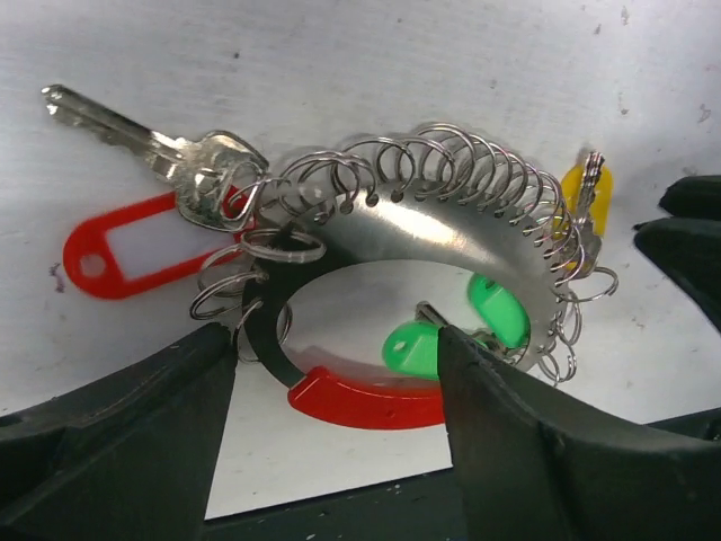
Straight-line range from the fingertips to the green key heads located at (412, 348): 2in.
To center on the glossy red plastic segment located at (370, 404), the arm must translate right.
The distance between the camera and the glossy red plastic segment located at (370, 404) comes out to 7in.
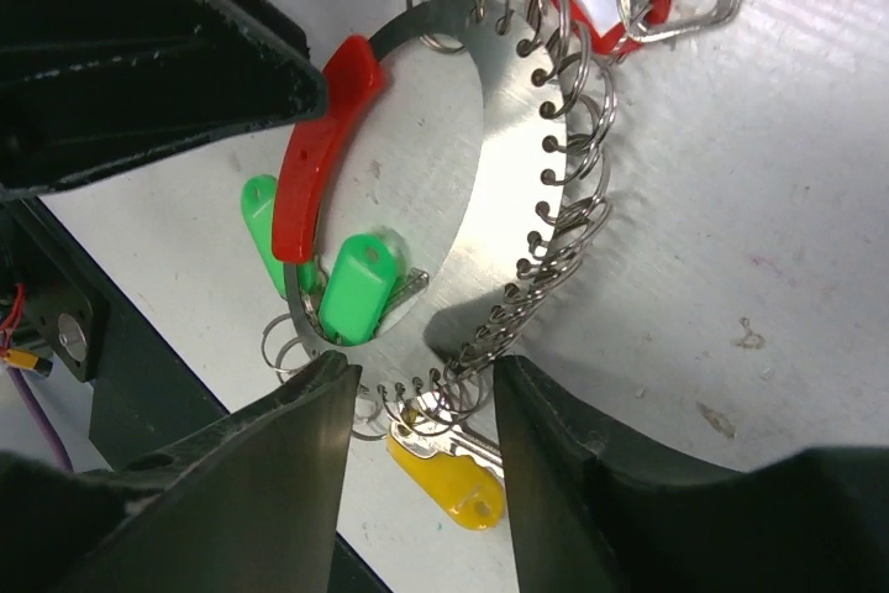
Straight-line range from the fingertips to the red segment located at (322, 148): 3in.
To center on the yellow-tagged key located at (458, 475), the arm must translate right.
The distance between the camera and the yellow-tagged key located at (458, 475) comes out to 7in.
